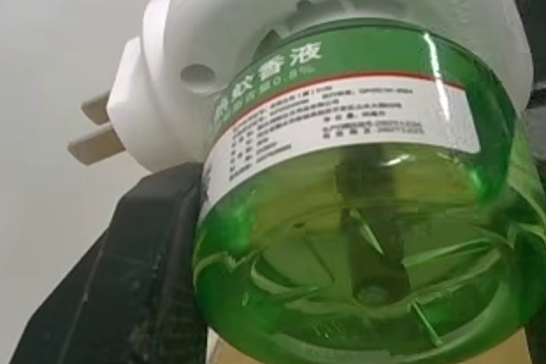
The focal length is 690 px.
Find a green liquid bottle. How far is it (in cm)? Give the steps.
Location: (378, 232)
Endpoints: (204, 199), (545, 199)
Size in the image = 545 - 204 = 341 px
Physical size ≈ 3.6 cm
Distance = focal length · physical size / size in the image = 690 · 3.6 / 341 = 7.3 cm
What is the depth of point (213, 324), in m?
0.079
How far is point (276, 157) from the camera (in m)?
0.070
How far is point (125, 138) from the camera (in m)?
0.110
